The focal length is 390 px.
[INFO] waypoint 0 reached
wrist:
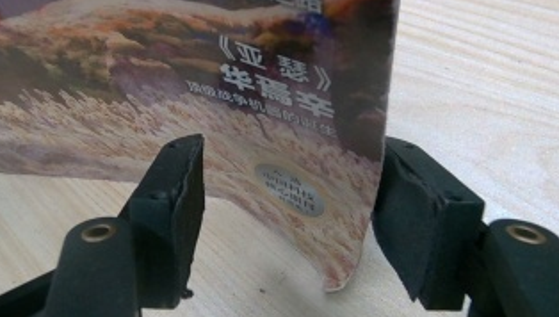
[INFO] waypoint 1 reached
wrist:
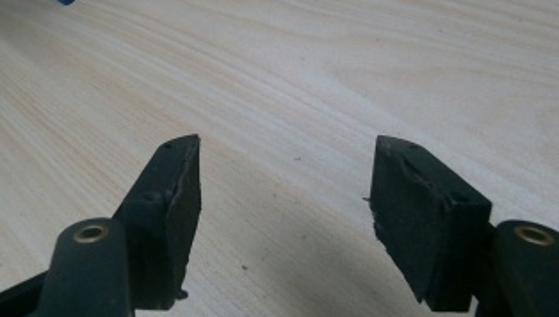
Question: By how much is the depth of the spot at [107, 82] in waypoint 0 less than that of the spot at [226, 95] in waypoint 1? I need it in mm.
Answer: 80

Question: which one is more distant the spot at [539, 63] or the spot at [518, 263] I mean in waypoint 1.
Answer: spot at [539, 63]

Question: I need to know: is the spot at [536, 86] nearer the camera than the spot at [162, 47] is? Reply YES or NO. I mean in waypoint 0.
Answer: NO

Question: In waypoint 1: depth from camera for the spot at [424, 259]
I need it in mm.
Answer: 77

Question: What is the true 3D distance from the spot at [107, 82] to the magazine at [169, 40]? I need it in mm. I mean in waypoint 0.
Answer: 28

